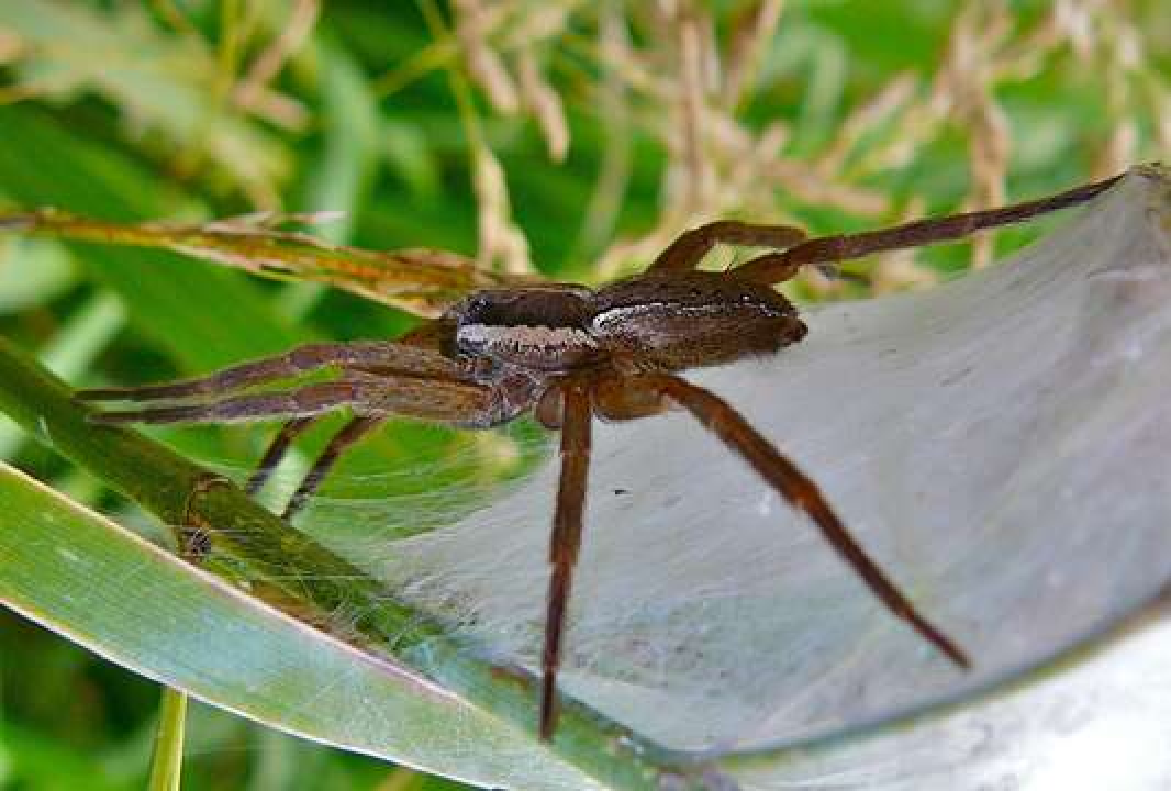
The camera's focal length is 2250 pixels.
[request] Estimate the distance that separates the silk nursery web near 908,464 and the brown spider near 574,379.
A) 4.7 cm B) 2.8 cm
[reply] B) 2.8 cm
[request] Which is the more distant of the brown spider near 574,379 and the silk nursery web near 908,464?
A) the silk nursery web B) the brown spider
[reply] B) the brown spider
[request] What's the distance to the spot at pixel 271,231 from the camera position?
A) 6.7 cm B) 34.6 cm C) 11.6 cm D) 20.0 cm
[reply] C) 11.6 cm
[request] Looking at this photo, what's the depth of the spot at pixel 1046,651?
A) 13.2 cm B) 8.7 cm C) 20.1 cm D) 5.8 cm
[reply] B) 8.7 cm
